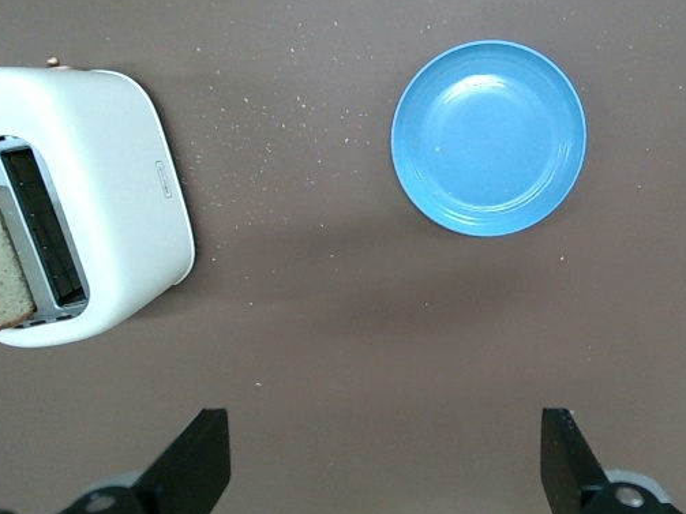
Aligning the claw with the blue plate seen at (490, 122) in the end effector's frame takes 0.082 meters to the right and 0.129 meters up.
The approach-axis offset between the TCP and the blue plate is 0.394 meters.
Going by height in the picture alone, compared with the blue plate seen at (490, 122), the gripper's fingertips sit lower.
